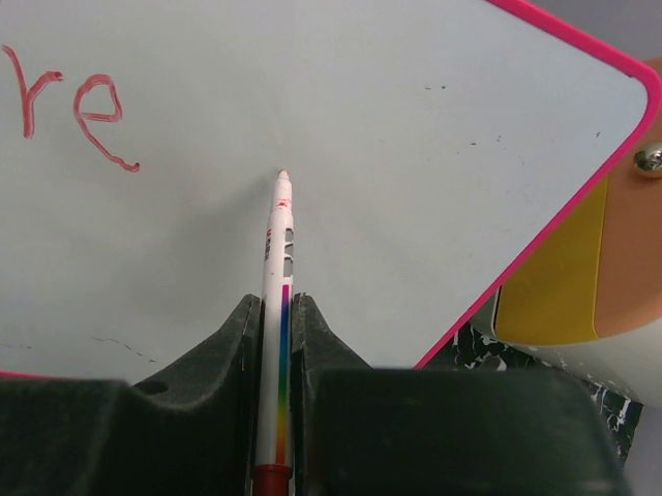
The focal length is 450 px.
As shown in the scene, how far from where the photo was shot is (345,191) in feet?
0.72

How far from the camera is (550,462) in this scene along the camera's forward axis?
0.100ft

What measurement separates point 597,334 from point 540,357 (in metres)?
0.09

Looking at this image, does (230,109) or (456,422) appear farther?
(230,109)

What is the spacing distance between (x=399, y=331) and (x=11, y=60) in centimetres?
24.8

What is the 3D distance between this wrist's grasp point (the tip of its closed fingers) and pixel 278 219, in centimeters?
3.5

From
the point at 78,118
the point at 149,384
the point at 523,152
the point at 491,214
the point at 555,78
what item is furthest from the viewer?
the point at 491,214

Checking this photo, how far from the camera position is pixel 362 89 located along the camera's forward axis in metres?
0.19

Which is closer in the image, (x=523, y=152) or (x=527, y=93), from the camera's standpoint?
(x=527, y=93)

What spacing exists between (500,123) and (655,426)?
0.52 metres

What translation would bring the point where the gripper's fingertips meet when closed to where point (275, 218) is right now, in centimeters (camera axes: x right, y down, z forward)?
(-0.3, -3.0, 1.9)

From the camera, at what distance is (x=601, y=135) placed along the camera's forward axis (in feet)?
0.74

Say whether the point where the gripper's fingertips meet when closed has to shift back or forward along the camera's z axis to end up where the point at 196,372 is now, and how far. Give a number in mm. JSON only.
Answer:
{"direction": "back", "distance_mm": 66}

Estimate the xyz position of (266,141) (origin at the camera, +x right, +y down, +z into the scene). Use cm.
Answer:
(-2.9, -4.7, 19.5)

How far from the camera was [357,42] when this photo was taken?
17.6 cm

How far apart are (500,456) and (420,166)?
0.20 meters

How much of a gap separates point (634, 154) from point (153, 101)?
0.31 metres

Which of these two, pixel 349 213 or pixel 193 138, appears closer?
pixel 193 138

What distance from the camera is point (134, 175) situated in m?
0.19

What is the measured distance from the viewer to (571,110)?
21.2 centimetres

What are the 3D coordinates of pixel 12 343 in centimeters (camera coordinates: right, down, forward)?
(-18.2, 5.5, 24.2)

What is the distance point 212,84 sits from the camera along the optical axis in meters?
0.18

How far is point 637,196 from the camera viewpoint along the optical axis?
297 mm

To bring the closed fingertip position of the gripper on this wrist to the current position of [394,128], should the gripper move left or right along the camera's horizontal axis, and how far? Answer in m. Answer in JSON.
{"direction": "right", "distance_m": 0.046}

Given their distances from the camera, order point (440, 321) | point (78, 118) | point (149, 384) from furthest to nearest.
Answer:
point (440, 321), point (78, 118), point (149, 384)

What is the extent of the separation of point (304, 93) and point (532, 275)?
0.793ft

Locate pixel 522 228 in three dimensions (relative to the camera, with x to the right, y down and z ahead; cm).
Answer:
(10.7, -1.1, 25.8)
